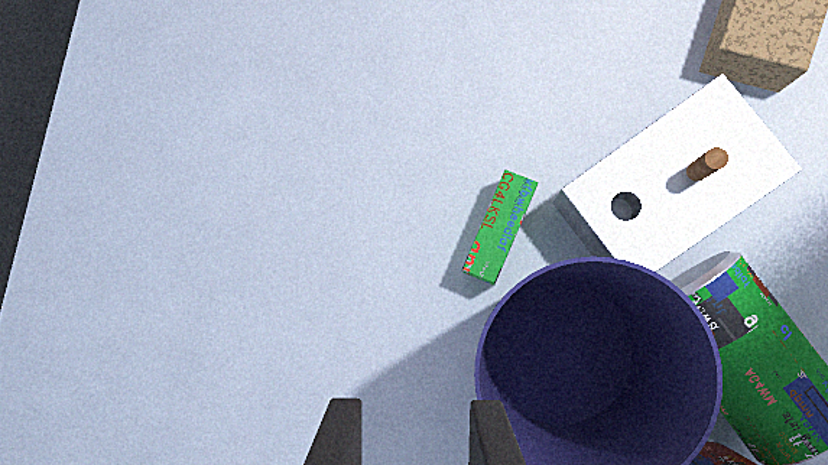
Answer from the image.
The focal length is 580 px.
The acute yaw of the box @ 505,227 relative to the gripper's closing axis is 67°.
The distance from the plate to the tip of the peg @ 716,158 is 3 cm.
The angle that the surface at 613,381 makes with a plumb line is 90°.
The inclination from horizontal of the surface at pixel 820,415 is 5°.
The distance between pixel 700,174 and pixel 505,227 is 12 cm.
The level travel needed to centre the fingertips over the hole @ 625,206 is 13 cm.
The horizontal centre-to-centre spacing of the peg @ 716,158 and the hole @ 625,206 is 5 cm.
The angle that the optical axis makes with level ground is 79°.
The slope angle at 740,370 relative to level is 30°.
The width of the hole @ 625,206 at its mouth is 2 cm.
